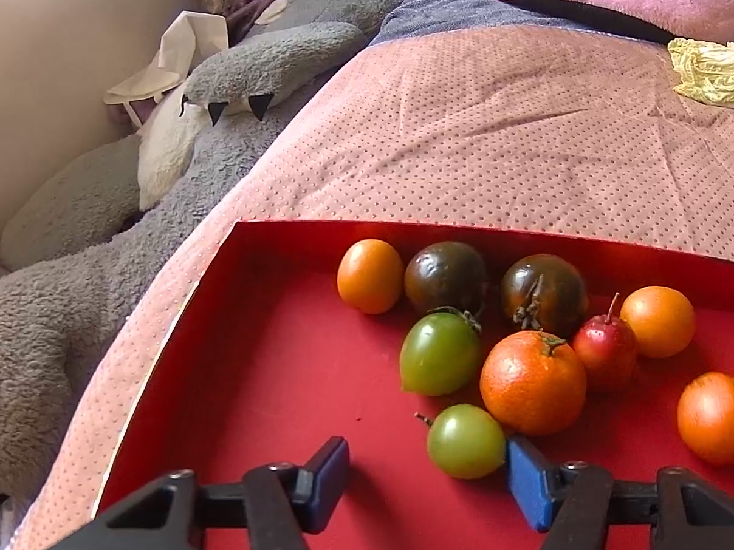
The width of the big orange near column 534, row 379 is 4.0 centimeters.
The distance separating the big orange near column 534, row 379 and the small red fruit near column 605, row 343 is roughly 3.8 centimeters.
